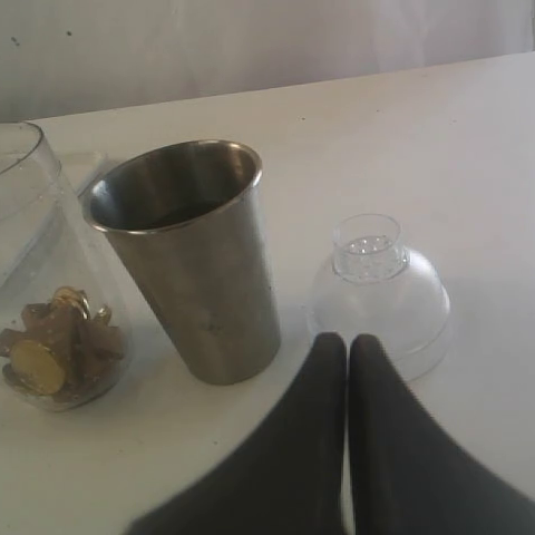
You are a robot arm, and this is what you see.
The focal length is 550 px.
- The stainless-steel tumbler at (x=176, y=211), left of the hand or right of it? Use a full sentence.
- Relative to my fingers, the stainless-steel tumbler is on my left.
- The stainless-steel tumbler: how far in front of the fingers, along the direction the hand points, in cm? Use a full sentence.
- The forward distance from the fingertips along the approach axis to the stainless-steel tumbler is 21 cm.
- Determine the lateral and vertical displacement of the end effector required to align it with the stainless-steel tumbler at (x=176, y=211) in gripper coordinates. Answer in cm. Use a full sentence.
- The gripper should go 9 cm to the left and 2 cm down.
